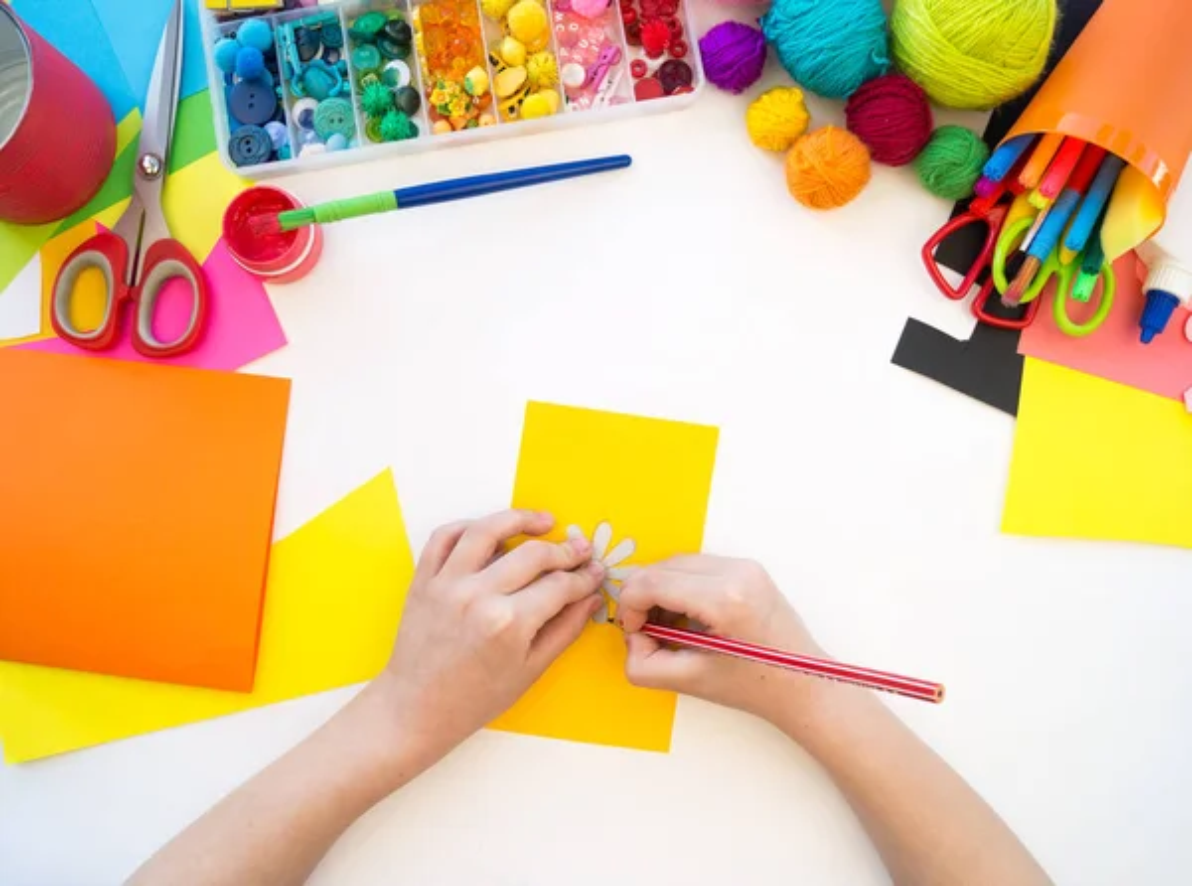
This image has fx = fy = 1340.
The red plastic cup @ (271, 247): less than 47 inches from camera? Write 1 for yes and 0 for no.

1

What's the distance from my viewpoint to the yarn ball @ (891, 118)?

About 26.7 inches

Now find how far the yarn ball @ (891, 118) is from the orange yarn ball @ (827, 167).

About 1.6 inches

